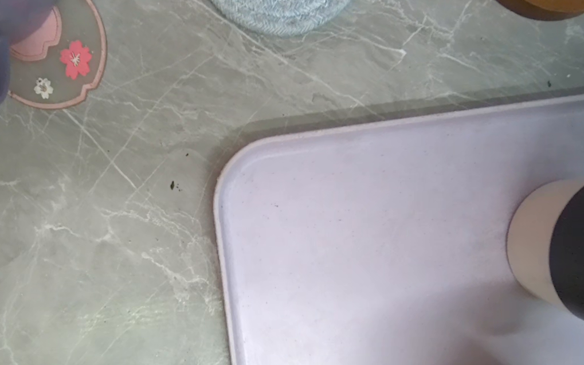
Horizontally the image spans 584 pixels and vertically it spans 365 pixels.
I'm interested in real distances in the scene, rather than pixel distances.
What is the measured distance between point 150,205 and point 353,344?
5.57 inches

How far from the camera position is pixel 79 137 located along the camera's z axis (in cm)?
19.8

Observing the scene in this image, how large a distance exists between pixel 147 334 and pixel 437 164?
0.629 ft

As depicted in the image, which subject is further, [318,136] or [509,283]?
[509,283]

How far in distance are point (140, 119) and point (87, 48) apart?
4.5 centimetres

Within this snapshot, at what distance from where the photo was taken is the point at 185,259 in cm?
21.2

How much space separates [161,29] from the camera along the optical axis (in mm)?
211

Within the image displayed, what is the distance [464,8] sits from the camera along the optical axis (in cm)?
25.5

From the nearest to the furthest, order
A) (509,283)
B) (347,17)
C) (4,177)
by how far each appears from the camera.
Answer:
(4,177) → (347,17) → (509,283)

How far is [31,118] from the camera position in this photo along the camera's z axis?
7.54 inches

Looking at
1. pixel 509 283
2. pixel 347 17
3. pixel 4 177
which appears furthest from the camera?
pixel 509 283

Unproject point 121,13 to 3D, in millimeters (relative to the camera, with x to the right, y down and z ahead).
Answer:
(-95, -87, 205)

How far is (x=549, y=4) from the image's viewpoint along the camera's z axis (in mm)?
254

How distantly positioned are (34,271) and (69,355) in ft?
0.164

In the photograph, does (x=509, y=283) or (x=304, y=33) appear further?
(x=509, y=283)

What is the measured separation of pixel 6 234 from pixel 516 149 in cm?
29.7

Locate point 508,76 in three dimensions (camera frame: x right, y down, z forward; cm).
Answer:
(12.0, -5.5, 26.1)

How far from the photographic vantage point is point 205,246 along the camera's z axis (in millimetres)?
215

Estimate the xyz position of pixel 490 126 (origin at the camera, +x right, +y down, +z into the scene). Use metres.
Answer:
(0.109, -0.028, 0.255)

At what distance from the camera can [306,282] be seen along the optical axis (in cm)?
22.7

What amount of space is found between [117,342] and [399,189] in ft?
0.600

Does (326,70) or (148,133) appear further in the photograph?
(326,70)

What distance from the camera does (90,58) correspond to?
0.652 ft
